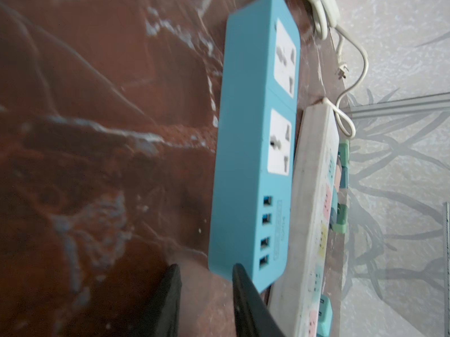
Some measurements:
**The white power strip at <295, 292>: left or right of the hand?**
Right, as far as I can tell.

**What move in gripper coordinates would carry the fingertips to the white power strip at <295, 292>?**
Shift 81 mm to the right, 85 mm down and 44 mm forward.

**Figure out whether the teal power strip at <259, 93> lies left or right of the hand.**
Easy: right.

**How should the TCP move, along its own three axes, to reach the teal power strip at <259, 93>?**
Using the gripper's own axes, the move from the fingertips to the teal power strip at <259, 93> is 30 mm to the right, 74 mm up and 49 mm forward.

